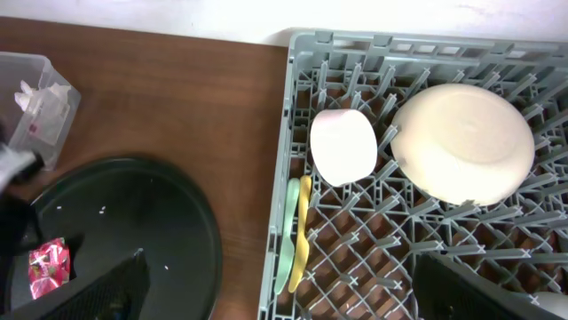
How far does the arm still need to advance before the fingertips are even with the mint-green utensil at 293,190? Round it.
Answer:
approximately 13 in
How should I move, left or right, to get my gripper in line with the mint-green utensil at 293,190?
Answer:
right
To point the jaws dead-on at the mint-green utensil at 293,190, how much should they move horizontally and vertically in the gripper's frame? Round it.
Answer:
1 in to the right, 6 in down
